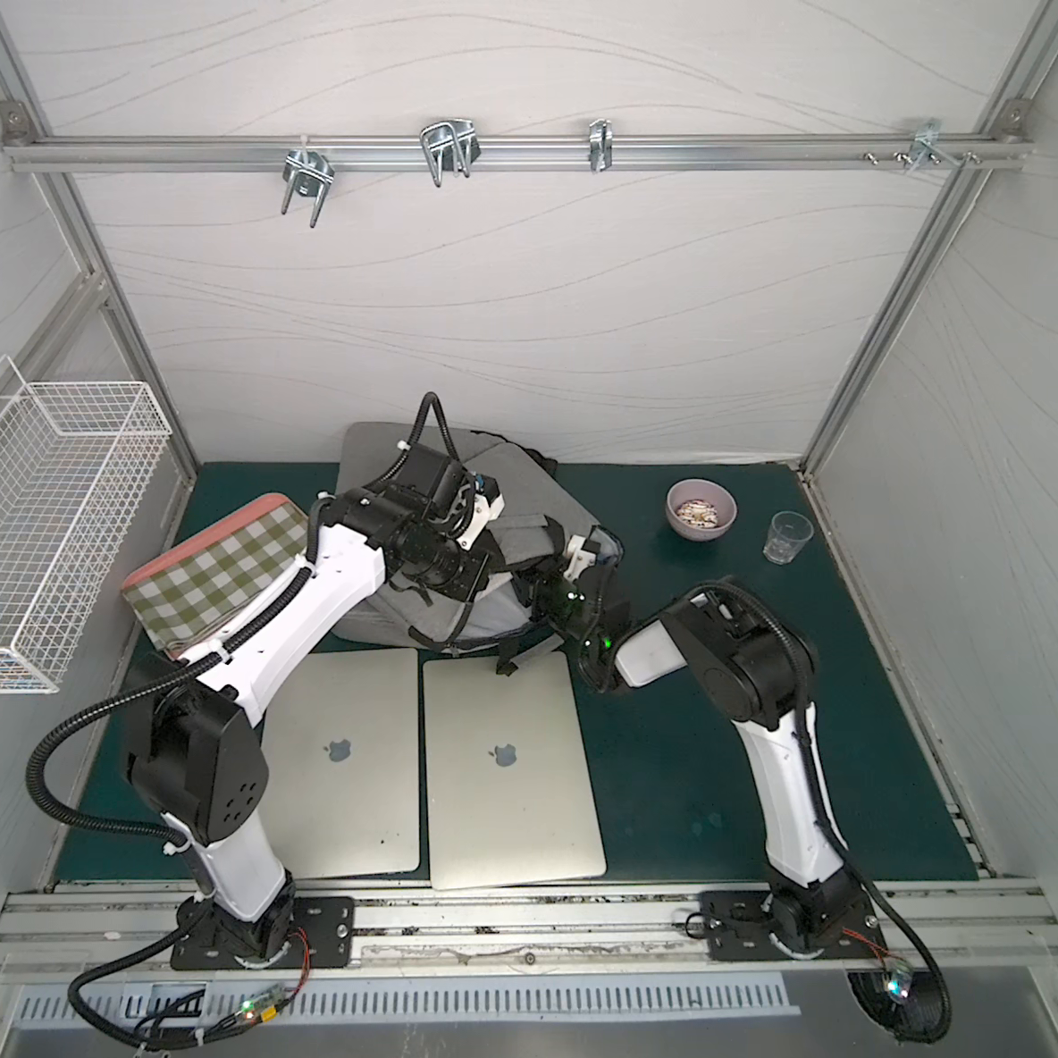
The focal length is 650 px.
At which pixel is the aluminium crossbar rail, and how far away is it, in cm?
(15, 154), 78.3 cm
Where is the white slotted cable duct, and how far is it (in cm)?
(401, 1003), 71.8 cm
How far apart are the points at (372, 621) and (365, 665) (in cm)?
7.3
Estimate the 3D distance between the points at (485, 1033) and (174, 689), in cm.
52.3
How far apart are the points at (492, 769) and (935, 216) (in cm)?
96.9
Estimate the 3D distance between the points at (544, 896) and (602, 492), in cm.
61.4
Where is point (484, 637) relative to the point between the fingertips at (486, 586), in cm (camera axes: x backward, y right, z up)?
-8.7, -0.1, -8.0
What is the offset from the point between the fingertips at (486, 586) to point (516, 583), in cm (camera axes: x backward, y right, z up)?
-12.3, 4.6, -0.8
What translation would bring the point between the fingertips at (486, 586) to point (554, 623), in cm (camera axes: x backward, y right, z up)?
-8.0, 9.6, -5.9
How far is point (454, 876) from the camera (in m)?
0.787
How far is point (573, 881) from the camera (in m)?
0.798
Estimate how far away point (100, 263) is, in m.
0.928
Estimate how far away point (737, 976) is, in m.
0.733
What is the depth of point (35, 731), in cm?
82.1
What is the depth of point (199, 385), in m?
1.118
